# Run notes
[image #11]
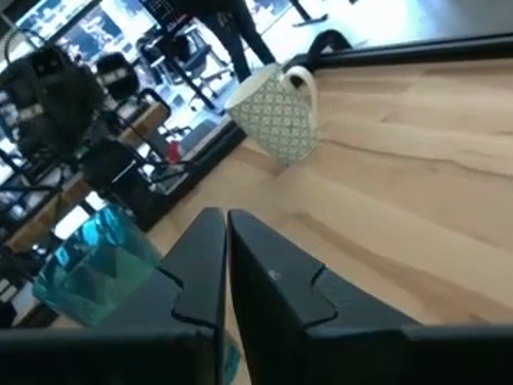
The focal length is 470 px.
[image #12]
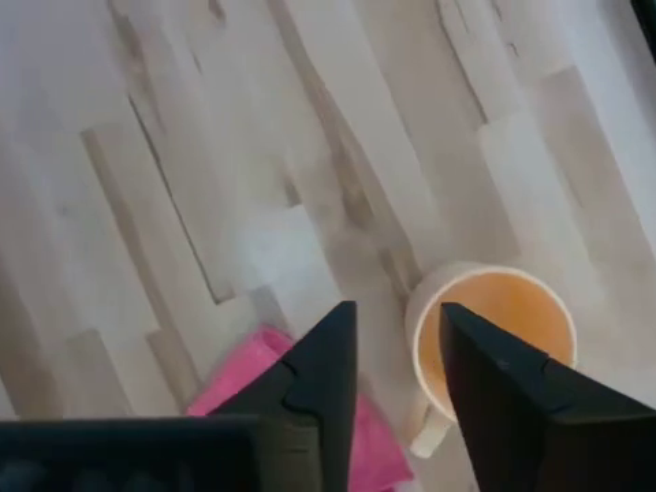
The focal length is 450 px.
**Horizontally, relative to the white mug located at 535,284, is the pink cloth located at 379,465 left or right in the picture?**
Left.

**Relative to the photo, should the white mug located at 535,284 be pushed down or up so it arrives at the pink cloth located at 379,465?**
Down.

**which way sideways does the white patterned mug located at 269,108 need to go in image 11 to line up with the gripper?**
Left.

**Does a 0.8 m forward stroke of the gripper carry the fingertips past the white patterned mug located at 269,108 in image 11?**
Yes.

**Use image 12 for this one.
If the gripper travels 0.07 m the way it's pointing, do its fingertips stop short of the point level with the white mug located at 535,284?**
Yes.

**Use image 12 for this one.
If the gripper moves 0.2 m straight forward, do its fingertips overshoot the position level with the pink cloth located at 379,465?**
Yes.

